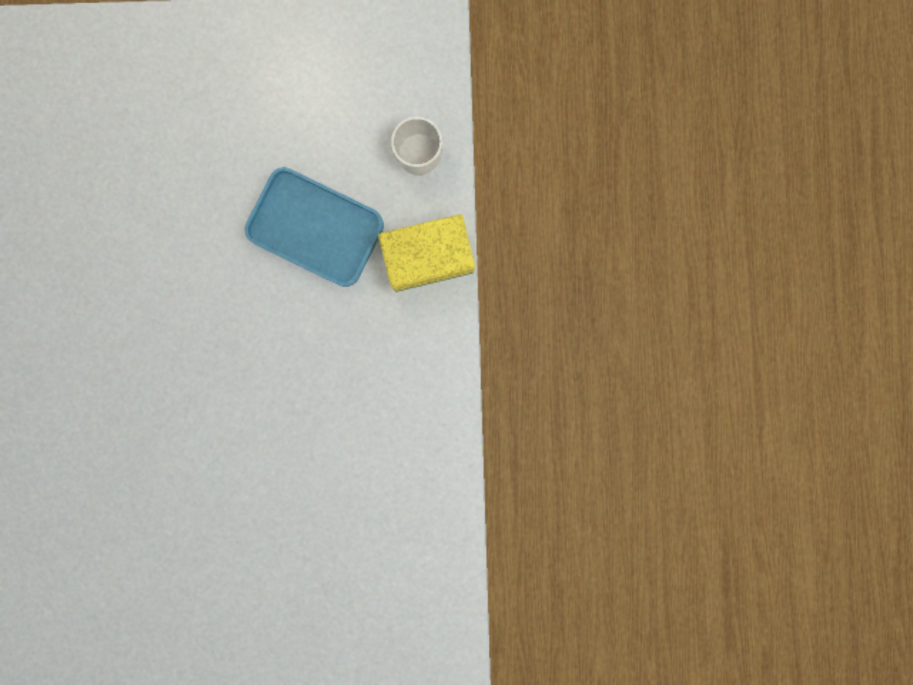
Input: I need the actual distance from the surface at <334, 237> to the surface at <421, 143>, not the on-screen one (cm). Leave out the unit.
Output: 14.9
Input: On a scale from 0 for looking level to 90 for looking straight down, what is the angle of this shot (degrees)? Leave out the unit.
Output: 88
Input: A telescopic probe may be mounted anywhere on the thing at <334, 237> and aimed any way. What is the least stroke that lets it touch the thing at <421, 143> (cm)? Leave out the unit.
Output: 5.8
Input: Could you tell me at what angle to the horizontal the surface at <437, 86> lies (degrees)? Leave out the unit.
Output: 0
